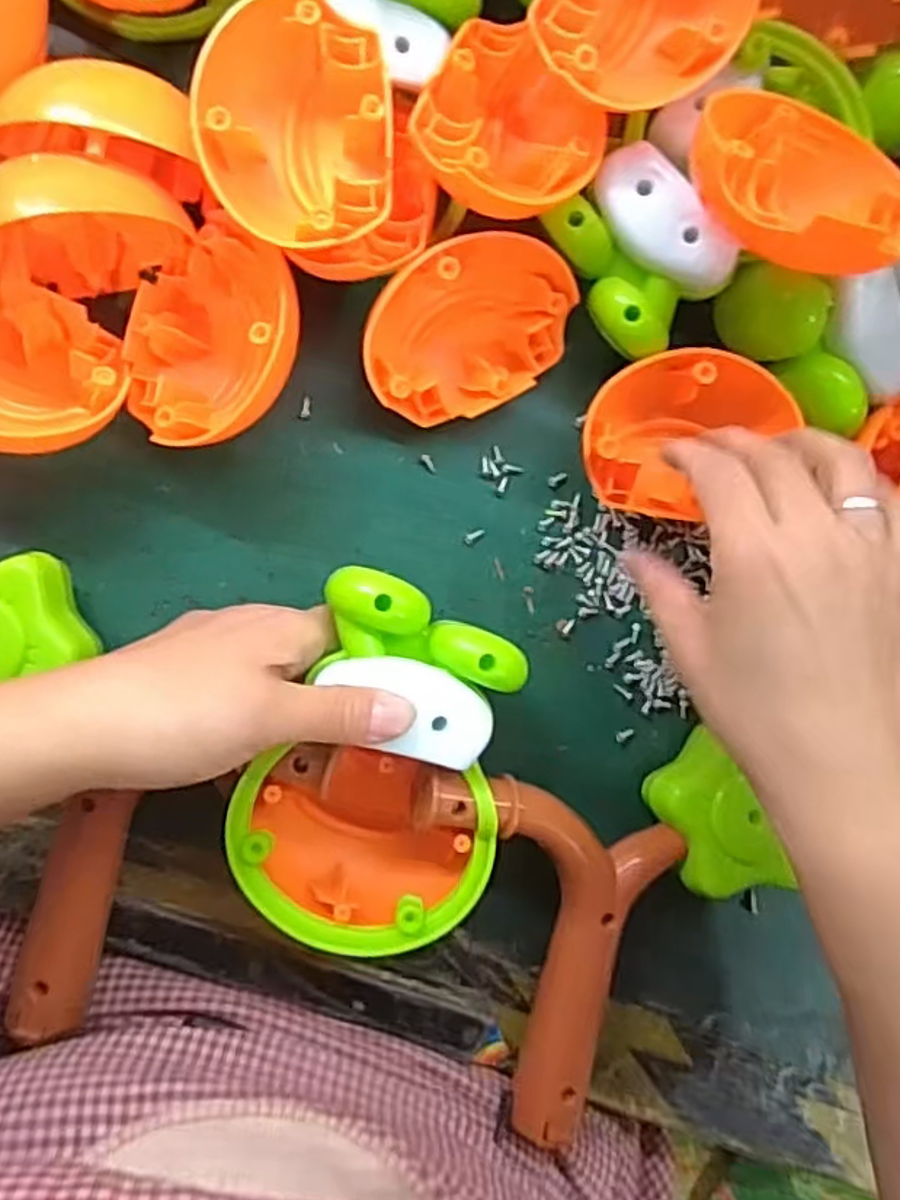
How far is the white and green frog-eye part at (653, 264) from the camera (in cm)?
33.2
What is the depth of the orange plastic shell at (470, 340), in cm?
34.4
